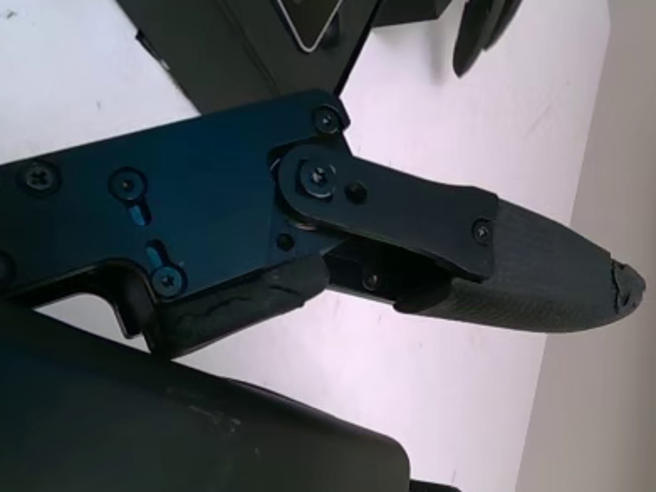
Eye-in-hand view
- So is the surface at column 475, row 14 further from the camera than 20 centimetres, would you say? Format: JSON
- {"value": true}
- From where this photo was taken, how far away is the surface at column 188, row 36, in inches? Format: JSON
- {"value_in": 8.4}
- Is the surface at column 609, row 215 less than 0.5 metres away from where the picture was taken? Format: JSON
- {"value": false}
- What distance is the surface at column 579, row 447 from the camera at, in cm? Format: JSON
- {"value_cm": 64.9}
